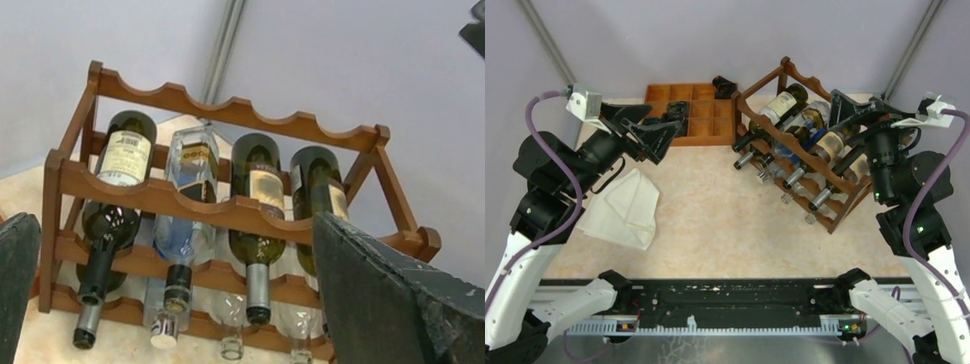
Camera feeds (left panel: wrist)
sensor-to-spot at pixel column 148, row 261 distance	56.6cm
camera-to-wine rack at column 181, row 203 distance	51.1cm
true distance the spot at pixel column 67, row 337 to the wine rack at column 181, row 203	26.5cm
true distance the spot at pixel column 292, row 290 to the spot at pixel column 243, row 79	58.8cm
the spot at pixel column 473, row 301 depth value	8.7cm
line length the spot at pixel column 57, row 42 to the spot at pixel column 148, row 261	40.3cm
